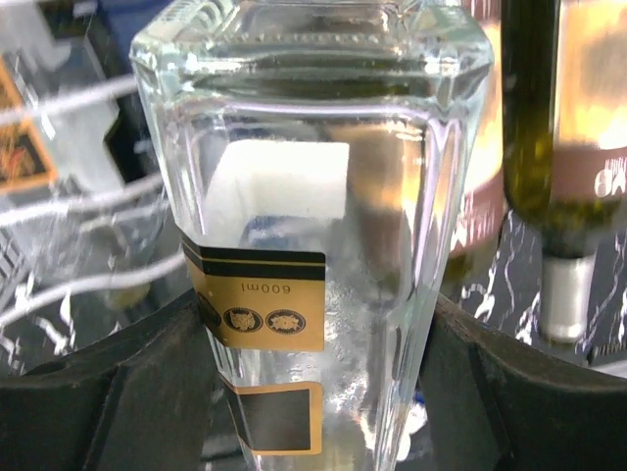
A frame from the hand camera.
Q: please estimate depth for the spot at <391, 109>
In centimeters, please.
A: 8 cm.
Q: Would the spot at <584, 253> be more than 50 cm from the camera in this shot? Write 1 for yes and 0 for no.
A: 0
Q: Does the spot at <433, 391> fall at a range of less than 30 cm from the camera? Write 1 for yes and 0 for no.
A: 1
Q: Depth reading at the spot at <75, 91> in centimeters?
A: 22 cm.
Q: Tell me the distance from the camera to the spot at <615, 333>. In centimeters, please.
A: 53 cm.
